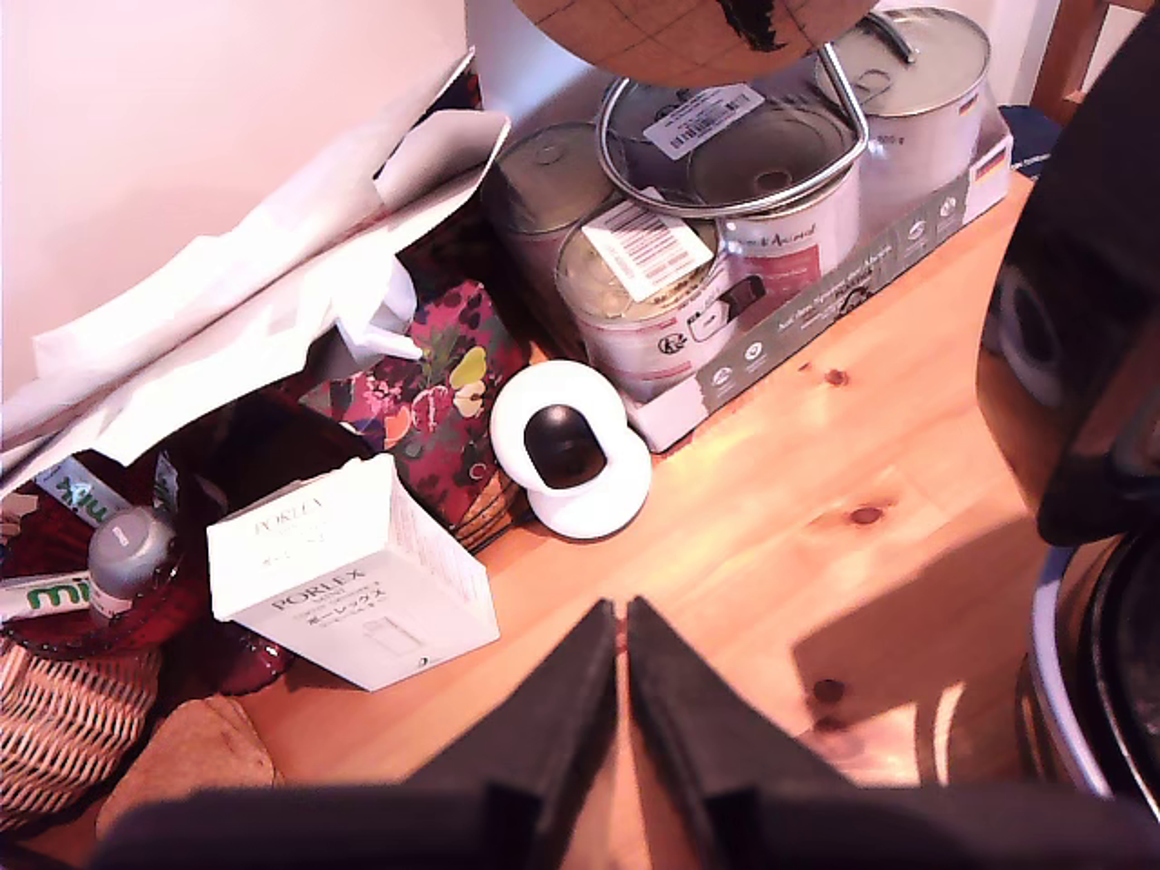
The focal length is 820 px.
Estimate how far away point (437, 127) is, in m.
0.42
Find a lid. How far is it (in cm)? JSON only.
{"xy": [783, 144], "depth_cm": 48.3}
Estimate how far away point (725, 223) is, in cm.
46.4
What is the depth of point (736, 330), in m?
0.50
